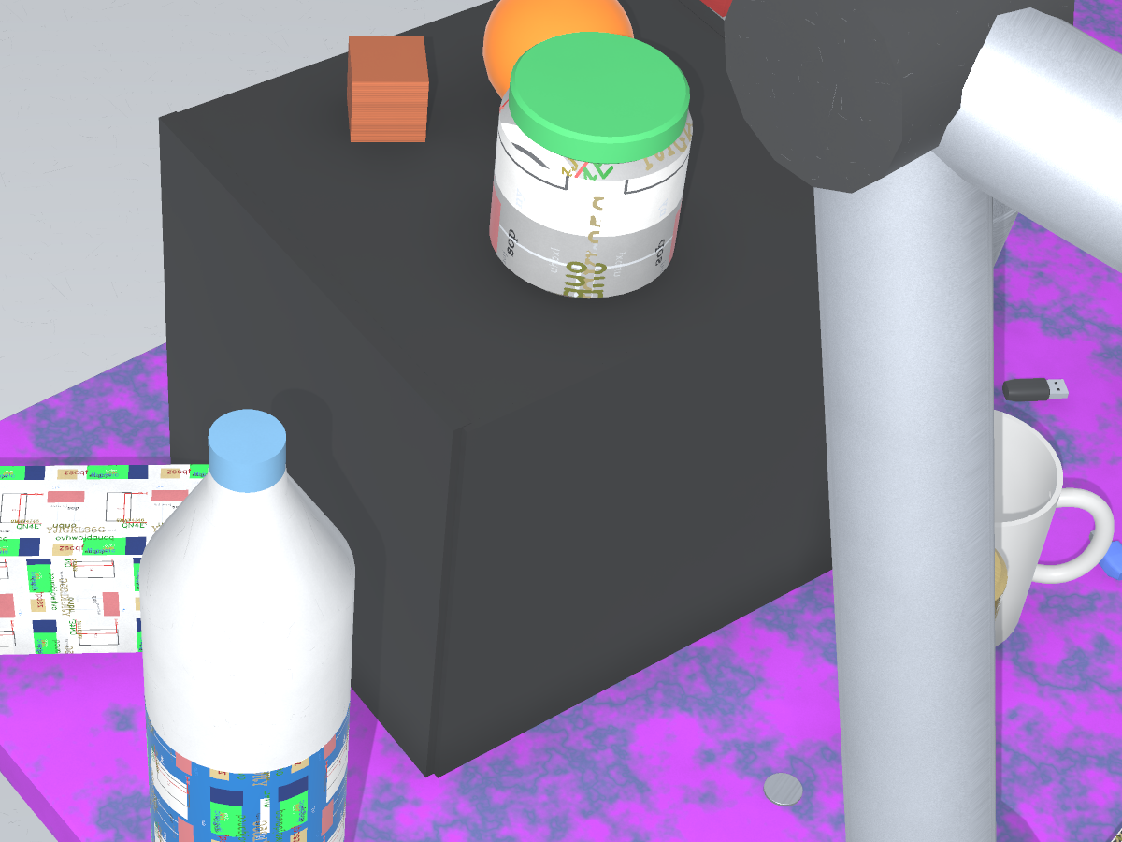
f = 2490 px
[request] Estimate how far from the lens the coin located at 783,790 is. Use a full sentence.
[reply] The coin located at 783,790 lies at roughly 125 centimetres from the camera.
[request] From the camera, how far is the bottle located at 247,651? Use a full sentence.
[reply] The estimated depth of the bottle located at 247,651 from the camera is 99 centimetres.
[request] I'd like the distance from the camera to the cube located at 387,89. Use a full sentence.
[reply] The photo places the cube located at 387,89 at a depth of 118 centimetres.
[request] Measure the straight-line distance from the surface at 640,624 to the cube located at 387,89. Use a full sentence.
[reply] The straight-line distance between the surface at 640,624 and the cube located at 387,89 is 30 centimetres.
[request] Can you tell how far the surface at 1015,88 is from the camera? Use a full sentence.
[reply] From the viewpoint of this photo, the surface at 1015,88 is 73 centimetres away.
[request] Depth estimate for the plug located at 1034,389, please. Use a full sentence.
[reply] The photo places the plug located at 1034,389 at a depth of 147 centimetres.
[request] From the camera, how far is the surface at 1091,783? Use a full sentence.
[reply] From the lens, the surface at 1091,783 is about 127 centimetres away.
